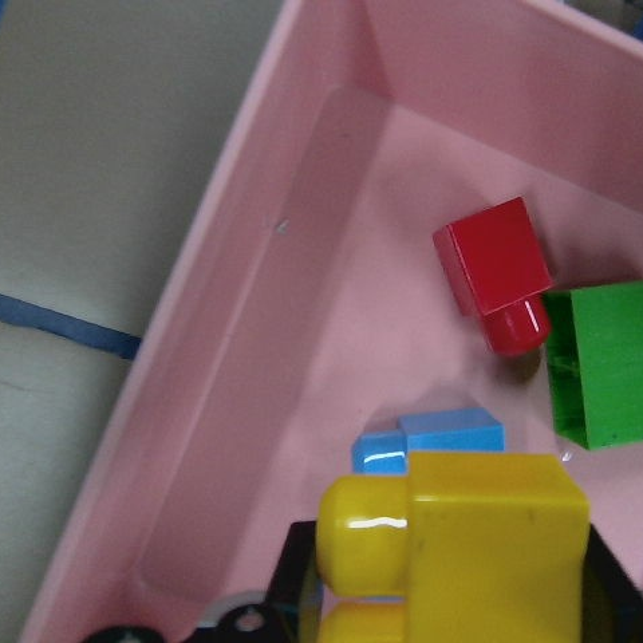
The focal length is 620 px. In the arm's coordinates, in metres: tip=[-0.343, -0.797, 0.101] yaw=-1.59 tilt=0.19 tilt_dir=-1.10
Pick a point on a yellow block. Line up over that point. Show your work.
Yellow block: pixel (458, 543)
Where the gripper would land: (449, 546)
Offset right in the picture ≈ -0.006 m
Offset up in the picture ≈ 0.014 m
Picture right, in the arm's axes = (cos(yaw), sin(yaw)) = (cos(-1.59), sin(-1.59)) = (-0.019, -1.000)
Picture up, in the arm's axes = (-sin(yaw), cos(yaw)) = (1.000, -0.019)
Move = offset right · picture right + offset up · picture up = -0.006 · (-0.019, -1.000) + 0.014 · (1.000, -0.019) = (0.014, 0.006) m
Goal = tip + move = (-0.343, -0.797) + (0.014, 0.006) = (-0.329, -0.791) m
Length of the move = √(0.014² + 0.006²) = 0.015 m
Lined up to begin with (within 0.02 m)? 0.015 < 0.02, so yes
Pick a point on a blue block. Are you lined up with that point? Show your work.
Blue block: pixel (432, 440)
Where the gripper would land: (449, 546)
Offset right in the picture ≈ 0.011 m, ignoring height (the point only appears left of the landing spot because of the viewpoint)
Offset up in the picture ≈ 0.012 m
Picture right, in the arm's axes = (cos(yaw), sin(yaw)) = (cos(-1.59), sin(-1.59)) = (-0.019, -1.000)
Picture up, in the arm's axes = (-sin(yaw), cos(yaw)) = (1.000, -0.019)
Move = offset right · picture right + offset up · picture up = 0.011 · (-0.019, -1.000) + 0.012 · (1.000, -0.019) = (0.012, -0.011) m
Goal = tip + move = (-0.343, -0.797) + (0.012, -0.011) = (-0.331, -0.808) m
Length of the move = √(0.012² + (-0.011)²) = 0.016 m
Lined up (within 0.02 m)? 0.016 < 0.02, so yes
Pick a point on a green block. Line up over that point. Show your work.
Green block: pixel (619, 363)
Where the gripper would land: (449, 546)
Offset right in the picture ≈ 0.084 m
Offset up in the picture ≈ 0.040 m
Picture right, in the arm's axes = (cos(yaw), sin(yaw)) = (cos(-1.59), sin(-1.59)) = (-0.019, -1.000)
Picture up, in the arm's axes = (-sin(yaw), cos(yaw)) = (1.000, -0.019)
Move = offset right · picture right + offset up · picture up = 0.084 · (-0.019, -1.000) + 0.040 · (1.000, -0.019) = (0.038, -0.085) m
Goal = tip + move = (-0.343, -0.797) + (0.038, -0.085) = (-0.305, -0.882) m
Length of the move = √(0.038² + (-0.085)²) = 0.093 m
Lined up to begin with (within 0.02 m)? 0.093 ≥ 0.02, so no
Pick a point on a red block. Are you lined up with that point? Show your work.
Red block: pixel (494, 268)
Where the gripper would land: (449, 546)
Offset right in the picture ≈ 0.036 m
Offset up in the picture ≈ 0.077 m
Picture right, in the arm's axes = (cos(yaw), sin(yaw)) = (cos(-1.59), sin(-1.59)) = (-0.019, -1.000)
Picture up, in the arm's axes = (-sin(yaw), cos(yaw)) = (1.000, -0.019)
Move = offset right · picture right + offset up · picture up = 0.036 · (-0.019, -1.000) + 0.077 · (1.000, -0.019) = (0.076, -0.037) m
Goal = tip + move = (-0.343, -0.797) + (0.076, -0.037) = (-0.267, -0.834) m
Length of the move = √(0.076² + (-0.037)²) = 0.085 m
Lined up (within 0.02 m)? 0.085 ≥ 0.02, so no
